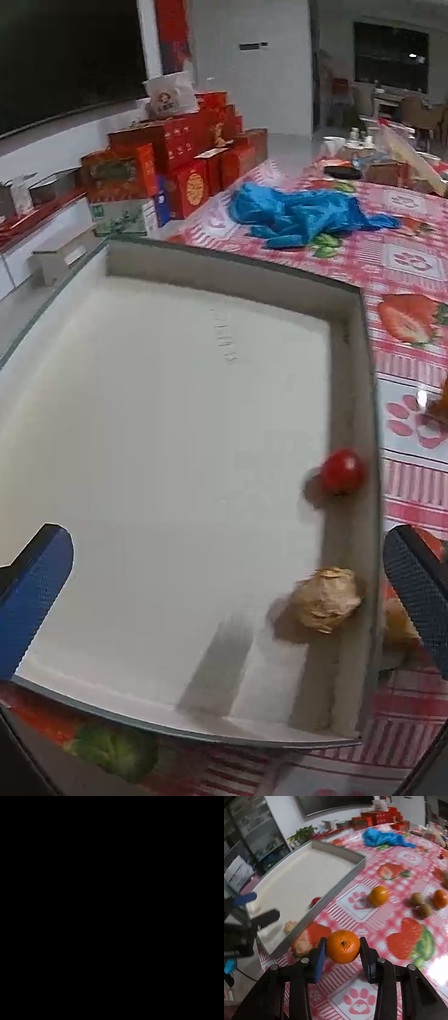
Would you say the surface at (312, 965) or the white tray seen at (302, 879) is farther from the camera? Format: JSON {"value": "white tray seen at (302, 879)"}
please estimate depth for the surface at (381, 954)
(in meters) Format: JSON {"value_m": 0.134}
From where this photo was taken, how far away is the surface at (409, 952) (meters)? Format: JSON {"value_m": 0.121}
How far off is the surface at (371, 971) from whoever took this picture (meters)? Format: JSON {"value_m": 0.063}
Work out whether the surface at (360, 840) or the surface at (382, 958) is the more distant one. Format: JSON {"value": "surface at (360, 840)"}
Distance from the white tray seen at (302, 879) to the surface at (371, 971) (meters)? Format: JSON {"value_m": 0.253}
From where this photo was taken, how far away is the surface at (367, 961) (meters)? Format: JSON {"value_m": 0.072}
